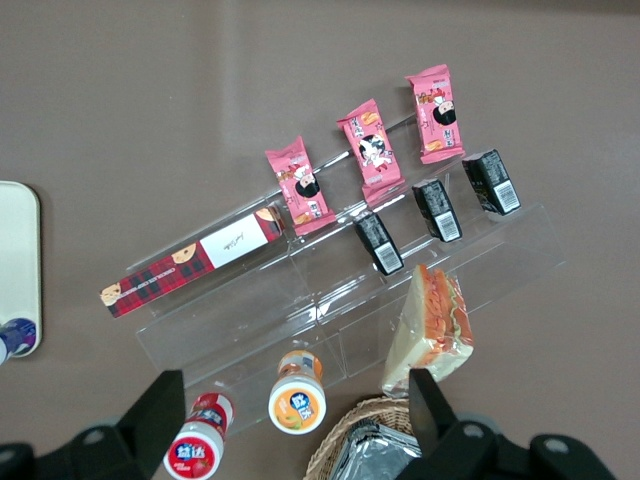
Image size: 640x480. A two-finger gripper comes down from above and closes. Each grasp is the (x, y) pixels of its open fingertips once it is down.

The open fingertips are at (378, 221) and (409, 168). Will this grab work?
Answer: No

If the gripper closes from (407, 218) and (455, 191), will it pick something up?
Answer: Yes

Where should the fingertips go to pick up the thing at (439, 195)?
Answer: [[408, 222], [459, 200]]

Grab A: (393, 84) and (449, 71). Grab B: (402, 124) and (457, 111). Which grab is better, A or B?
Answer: B

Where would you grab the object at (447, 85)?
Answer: [[404, 126], [456, 109]]

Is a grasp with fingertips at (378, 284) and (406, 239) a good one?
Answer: Yes

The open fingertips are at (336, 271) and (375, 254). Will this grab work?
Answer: No

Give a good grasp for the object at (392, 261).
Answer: [[357, 252], [394, 230]]

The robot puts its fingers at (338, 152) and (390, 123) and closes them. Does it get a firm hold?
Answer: Yes

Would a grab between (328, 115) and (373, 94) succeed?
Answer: No

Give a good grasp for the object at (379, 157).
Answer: [[348, 166], [393, 147]]

